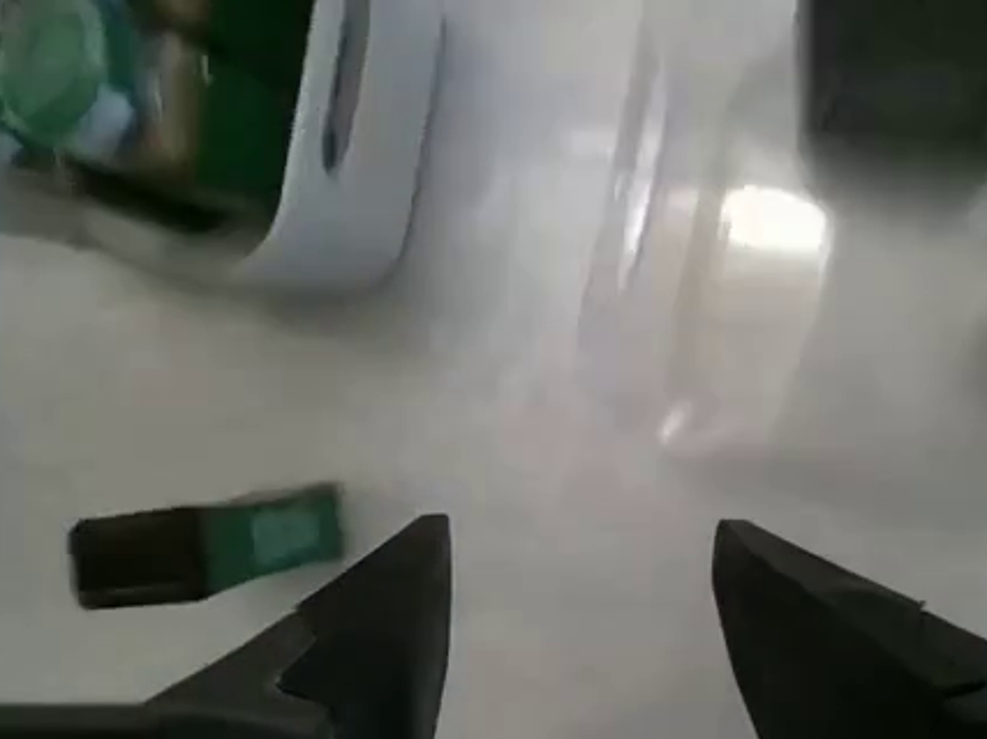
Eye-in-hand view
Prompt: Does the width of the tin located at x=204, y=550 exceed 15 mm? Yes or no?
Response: Yes

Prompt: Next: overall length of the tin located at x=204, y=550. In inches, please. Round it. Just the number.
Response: 4

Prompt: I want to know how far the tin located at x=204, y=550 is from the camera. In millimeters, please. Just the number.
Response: 243

